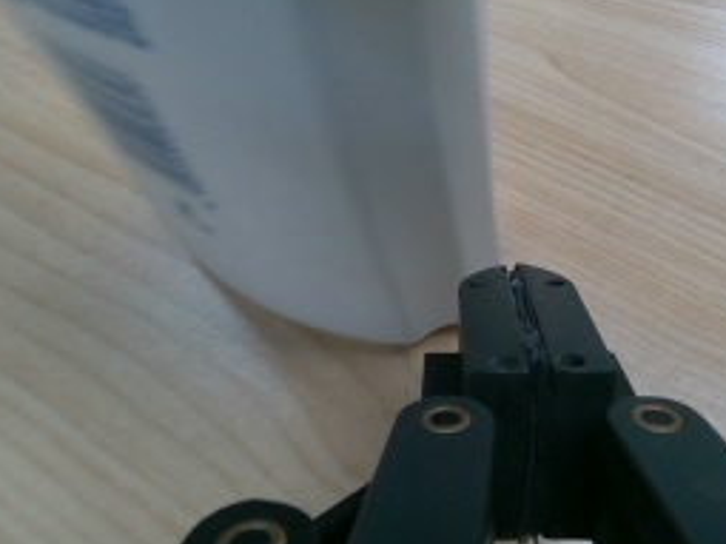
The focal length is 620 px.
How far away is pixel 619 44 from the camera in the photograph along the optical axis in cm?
18.4

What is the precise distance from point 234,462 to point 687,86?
16.0 cm

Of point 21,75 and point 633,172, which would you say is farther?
point 21,75

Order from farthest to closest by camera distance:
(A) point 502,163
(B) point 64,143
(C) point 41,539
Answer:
(B) point 64,143
(A) point 502,163
(C) point 41,539

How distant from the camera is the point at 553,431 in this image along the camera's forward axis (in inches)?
2.88

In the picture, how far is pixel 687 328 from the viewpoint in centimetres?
13.6

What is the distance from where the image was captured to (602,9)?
19.3cm

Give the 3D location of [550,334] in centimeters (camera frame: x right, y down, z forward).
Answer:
(2.5, 0.8, 8.0)

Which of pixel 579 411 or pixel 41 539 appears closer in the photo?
pixel 579 411

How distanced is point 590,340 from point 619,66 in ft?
0.44

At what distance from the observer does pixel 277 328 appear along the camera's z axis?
15.6 cm

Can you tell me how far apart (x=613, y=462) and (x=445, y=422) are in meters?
0.02

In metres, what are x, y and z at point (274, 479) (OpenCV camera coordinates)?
(-0.019, 0.045, 0.138)

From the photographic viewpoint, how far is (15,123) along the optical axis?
0.690 ft

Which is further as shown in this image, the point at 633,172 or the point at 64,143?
the point at 64,143

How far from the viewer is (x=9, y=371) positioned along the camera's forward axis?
0.541 feet

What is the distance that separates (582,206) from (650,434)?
104 mm

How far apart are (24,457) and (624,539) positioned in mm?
137

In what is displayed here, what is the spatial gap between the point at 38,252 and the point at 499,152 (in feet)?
0.42

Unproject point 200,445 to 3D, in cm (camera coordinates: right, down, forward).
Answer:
(-3.6, 3.9, 14.5)

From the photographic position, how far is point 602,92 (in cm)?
17.6

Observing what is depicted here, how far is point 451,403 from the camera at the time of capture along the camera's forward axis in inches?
2.85

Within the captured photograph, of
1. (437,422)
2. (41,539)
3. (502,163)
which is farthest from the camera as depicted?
(502,163)
